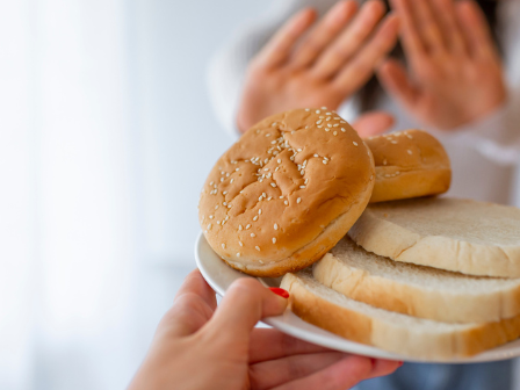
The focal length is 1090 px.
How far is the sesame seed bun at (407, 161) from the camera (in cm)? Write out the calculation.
Opposite edges: (374, 165), (450, 165)
Physical span ≈ 4.4 cm
Span in the image = 450 - 374 = 76 px
Distance = focal length × physical span / span in the image = 1090 × 4.4 / 76 = 63.1 cm
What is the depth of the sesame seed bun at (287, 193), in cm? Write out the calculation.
Opposite edges: (220, 257), (351, 126)
Physical span ≈ 9.9 cm
Span in the image = √((351 - 220)² + (257 - 126)²) = 185 px
Distance = focal length × physical span / span in the image = 1090 × 9.9 / 185 = 58.3 cm
